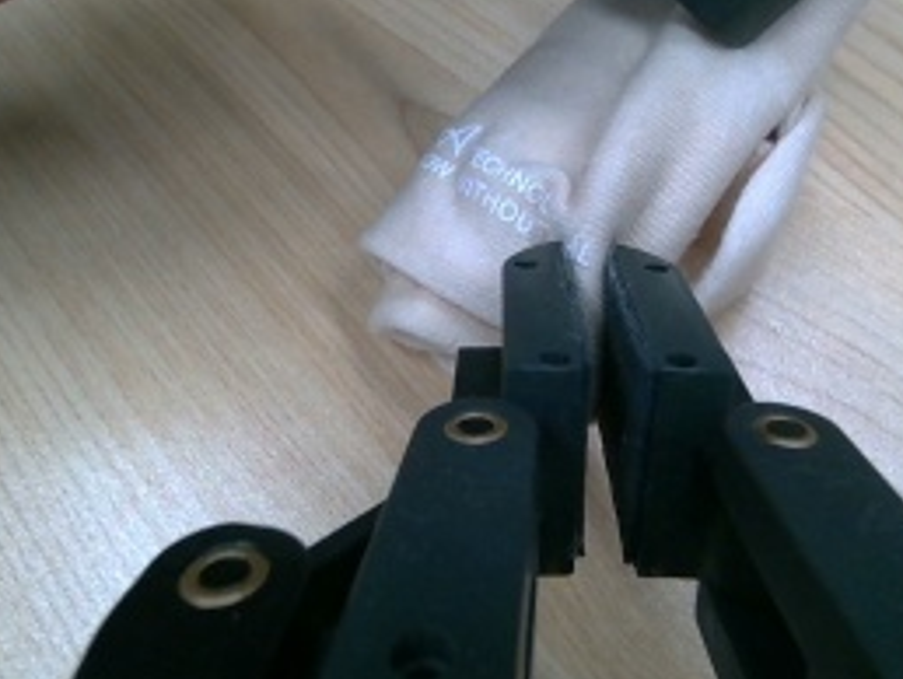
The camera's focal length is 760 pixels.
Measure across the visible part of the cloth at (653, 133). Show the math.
Physical size ≈ 4.1 cm
Endpoints: (549, 29), (764, 244)
Size in pixels = √((764 - 549)² + (244 - 29)²) = 304 px
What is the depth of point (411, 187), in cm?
9.9
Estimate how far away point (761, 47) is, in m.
0.092
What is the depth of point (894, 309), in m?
0.126
